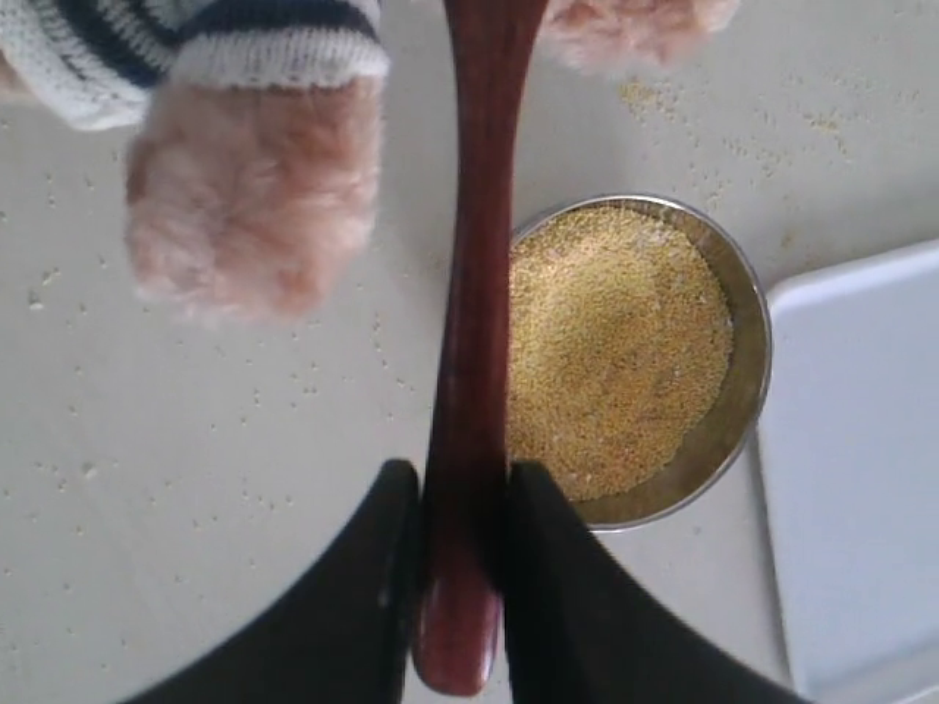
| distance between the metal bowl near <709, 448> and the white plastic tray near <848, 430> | 13.2 cm |
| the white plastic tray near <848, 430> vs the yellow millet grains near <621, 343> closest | The yellow millet grains |
